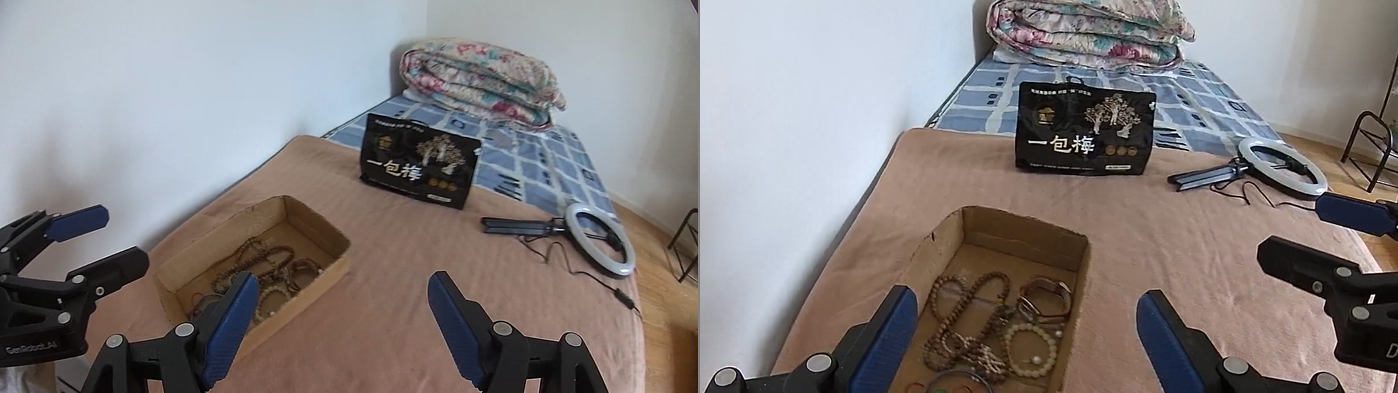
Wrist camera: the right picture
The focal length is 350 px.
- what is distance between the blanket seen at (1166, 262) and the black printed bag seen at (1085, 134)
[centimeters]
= 25.0
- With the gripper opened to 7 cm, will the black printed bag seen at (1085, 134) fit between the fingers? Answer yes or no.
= No
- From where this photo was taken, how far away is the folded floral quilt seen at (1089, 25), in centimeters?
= 109.9
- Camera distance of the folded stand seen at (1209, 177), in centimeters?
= 59.9
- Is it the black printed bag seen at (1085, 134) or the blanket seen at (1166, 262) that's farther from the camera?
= black printed bag
